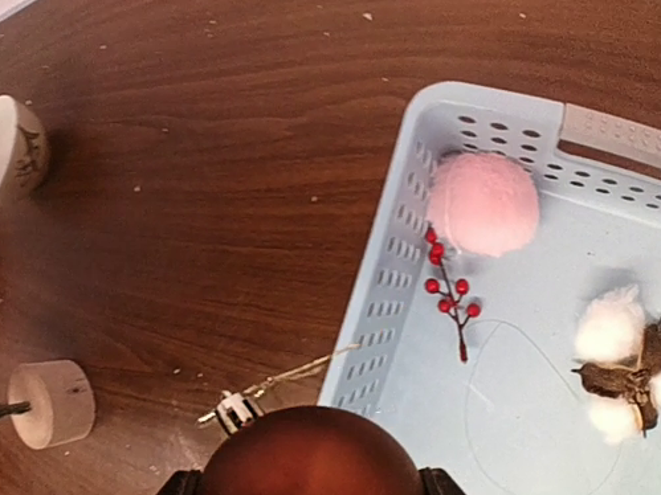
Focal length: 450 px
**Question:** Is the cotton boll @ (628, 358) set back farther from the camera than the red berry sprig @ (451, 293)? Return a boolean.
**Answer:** False

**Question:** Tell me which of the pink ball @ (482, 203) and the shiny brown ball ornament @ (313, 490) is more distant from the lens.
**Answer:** The pink ball.

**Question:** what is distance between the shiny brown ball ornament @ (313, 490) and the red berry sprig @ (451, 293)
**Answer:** About 18 centimeters.

